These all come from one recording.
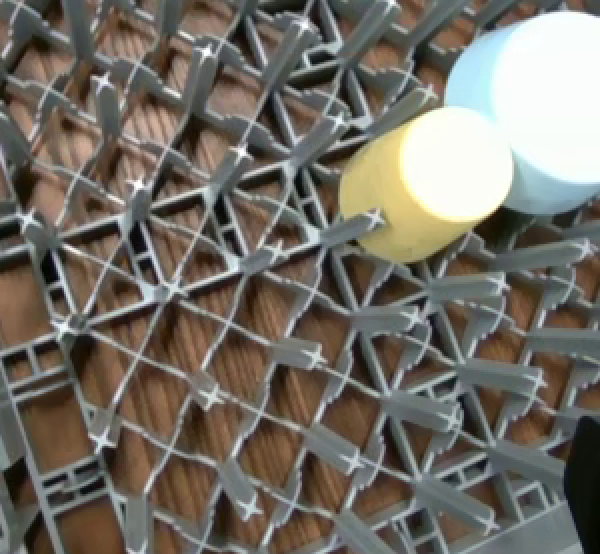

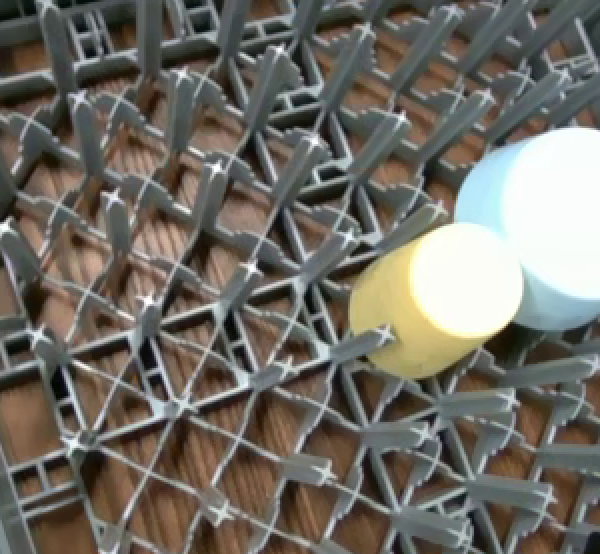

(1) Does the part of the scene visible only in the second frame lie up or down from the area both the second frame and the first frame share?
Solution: up
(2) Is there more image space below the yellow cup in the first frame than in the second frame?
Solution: yes
